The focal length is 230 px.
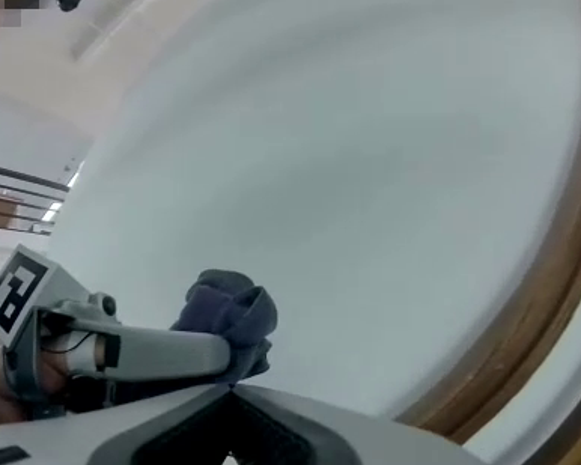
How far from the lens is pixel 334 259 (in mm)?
324

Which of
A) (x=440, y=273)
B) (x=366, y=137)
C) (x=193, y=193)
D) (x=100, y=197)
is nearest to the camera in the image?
(x=440, y=273)

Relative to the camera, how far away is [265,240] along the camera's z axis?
1.175ft

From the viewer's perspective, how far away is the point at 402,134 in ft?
1.112

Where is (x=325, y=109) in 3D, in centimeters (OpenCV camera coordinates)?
(6.4, -20.8, 38.1)

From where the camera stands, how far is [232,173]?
1.315ft

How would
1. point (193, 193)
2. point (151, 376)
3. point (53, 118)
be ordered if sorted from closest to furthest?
point (151, 376) < point (193, 193) < point (53, 118)

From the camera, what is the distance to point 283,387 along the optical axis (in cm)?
29.6

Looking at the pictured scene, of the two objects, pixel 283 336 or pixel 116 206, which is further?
pixel 116 206

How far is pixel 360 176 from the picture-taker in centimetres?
34.2

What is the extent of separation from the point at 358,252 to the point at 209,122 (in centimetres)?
38.4

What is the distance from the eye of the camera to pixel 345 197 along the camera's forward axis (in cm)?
34.1

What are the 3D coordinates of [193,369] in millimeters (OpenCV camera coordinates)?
(-58, 84, 115)

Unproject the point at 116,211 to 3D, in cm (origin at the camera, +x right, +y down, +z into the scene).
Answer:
(-43.3, -7.1, 47.8)

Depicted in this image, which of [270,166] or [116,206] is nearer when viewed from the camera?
[270,166]

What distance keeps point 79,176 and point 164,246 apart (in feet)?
1.791

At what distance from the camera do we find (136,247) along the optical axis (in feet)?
1.423

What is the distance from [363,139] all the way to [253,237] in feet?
0.752

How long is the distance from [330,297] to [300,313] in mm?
50

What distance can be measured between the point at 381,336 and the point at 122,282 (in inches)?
21.02

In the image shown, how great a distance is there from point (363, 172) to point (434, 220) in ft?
0.388

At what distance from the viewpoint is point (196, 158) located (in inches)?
17.08

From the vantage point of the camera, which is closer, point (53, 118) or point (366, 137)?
point (366, 137)
